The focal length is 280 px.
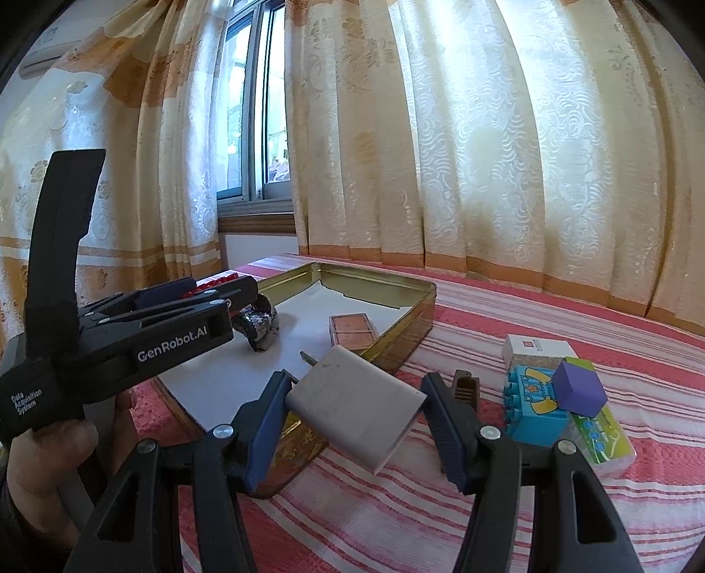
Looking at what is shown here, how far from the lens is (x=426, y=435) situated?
0.171 meters

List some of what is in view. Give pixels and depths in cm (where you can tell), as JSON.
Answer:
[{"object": "small copper-brown rectangular box", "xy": [353, 331], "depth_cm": 27.5}, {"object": "purple cube", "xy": [580, 388], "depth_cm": 13.0}, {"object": "blue printed studded brick", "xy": [532, 408], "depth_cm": 14.5}, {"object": "white rectangular box", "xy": [535, 349], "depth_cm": 22.2}, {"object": "metal prong", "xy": [307, 357]}]

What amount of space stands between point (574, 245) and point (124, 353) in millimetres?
580

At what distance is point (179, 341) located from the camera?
0.094 m

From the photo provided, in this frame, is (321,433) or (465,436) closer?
(465,436)

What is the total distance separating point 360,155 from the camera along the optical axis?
1.786ft

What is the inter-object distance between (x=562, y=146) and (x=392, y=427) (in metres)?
0.530

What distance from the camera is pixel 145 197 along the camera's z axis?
2.847 ft

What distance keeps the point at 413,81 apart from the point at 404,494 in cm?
58.9

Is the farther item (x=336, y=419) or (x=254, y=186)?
(x=254, y=186)

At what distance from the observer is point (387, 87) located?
0.449 metres

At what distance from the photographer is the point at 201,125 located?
75.3 cm

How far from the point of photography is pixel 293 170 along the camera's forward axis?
642 millimetres

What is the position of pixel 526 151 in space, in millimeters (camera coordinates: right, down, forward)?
(292, -235, 361)

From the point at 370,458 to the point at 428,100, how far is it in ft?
1.744

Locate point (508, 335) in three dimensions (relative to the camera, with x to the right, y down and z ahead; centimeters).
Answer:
(16.2, 4.9, 25.2)

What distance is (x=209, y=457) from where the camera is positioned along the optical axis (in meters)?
0.059

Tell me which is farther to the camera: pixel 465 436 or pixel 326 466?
pixel 326 466
